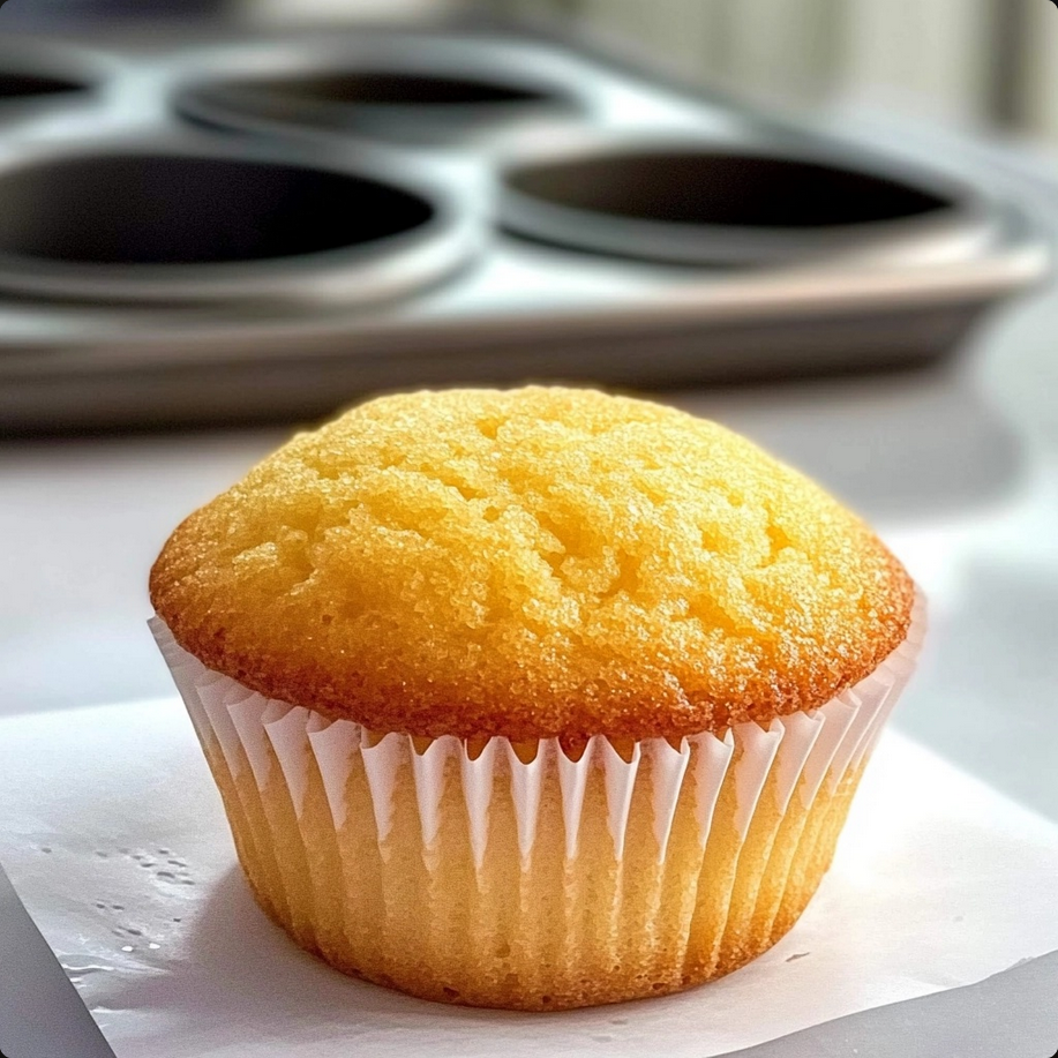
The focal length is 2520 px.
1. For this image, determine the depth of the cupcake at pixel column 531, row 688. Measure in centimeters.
21.2 centimeters
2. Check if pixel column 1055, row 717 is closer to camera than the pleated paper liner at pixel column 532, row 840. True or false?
False
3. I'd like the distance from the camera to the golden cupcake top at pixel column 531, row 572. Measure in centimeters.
21.8 centimeters
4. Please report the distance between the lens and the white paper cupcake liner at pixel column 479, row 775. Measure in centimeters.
21.6 centimeters
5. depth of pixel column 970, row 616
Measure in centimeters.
31.2 centimeters
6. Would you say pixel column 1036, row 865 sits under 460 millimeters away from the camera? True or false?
True
